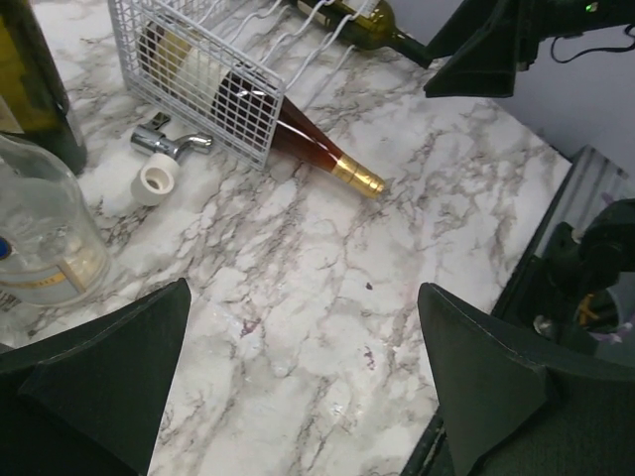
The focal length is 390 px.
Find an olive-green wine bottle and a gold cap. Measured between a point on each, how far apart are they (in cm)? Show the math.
Olive-green wine bottle: at (373, 32), depth ~ 58.9 cm
Gold cap: at (349, 171), depth ~ 46.8 cm
Offset across the image ~ 24.0 cm
Depth offset = 58.9 - 46.8 = 12.1 cm
Total distance = sqrt(offset across the image**2 + depth offset**2) = sqrt(24.0**2 + 12.1**2) = 26.9 cm
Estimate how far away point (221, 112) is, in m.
0.43
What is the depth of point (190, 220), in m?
0.43
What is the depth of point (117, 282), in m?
0.38
